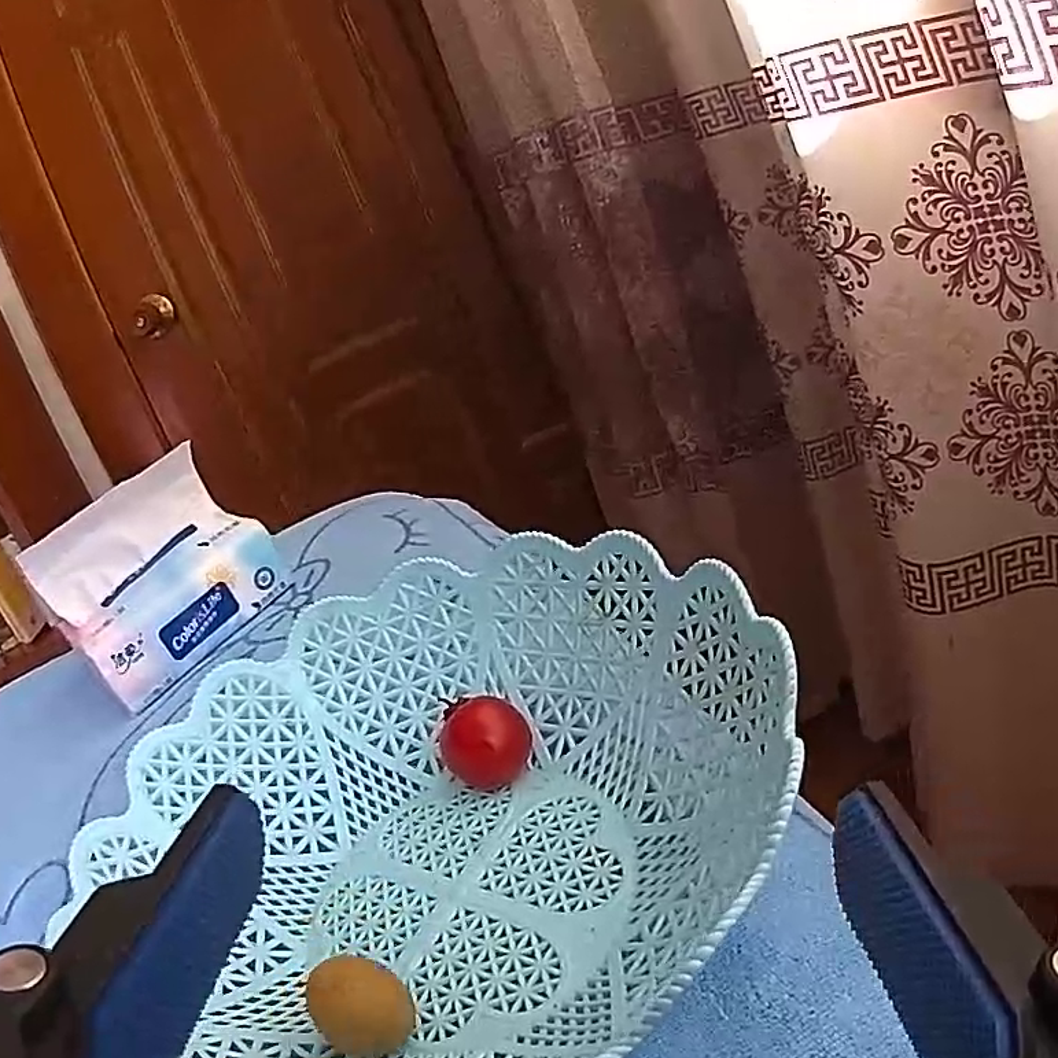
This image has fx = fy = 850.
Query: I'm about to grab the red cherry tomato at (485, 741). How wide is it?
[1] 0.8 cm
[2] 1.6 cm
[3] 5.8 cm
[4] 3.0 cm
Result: 4
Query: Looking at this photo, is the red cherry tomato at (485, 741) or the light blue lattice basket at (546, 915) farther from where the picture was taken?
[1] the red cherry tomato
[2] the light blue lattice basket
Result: 1
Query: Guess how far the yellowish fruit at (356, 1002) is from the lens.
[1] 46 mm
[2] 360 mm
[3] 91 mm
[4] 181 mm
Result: 4
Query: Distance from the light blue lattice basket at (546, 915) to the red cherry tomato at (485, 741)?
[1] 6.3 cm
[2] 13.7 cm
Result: 1
